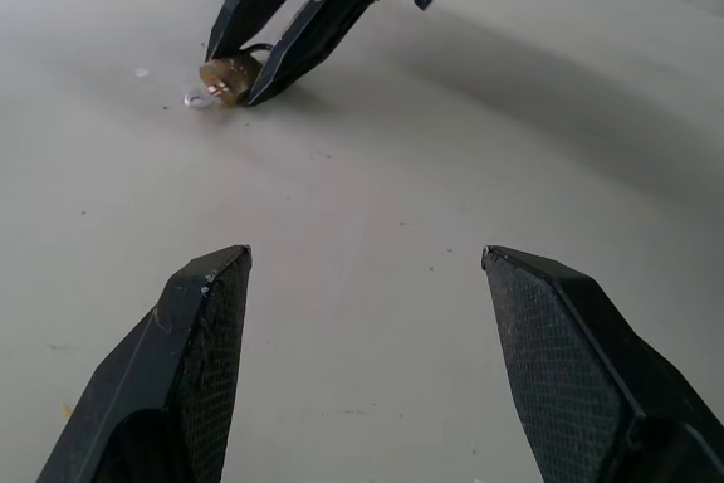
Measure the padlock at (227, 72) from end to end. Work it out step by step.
Actual span ~ 2.3 cm
Edge pixels: (209, 62), (250, 86)
Apparent span = sqrt((250 - 209)**2 + (86 - 62)**2) = 48 px
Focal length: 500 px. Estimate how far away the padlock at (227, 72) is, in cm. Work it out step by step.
Distance = focal length * actual span / apparent span = 500 * 2.3 / 48 = 24.0 cm
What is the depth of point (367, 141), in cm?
22.9
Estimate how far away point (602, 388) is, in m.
0.062
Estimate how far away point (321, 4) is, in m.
0.226
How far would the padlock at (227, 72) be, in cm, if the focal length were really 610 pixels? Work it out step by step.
Distance = focal length * actual span / apparent span = 610 * 2.3 / 48 = 29.2 cm
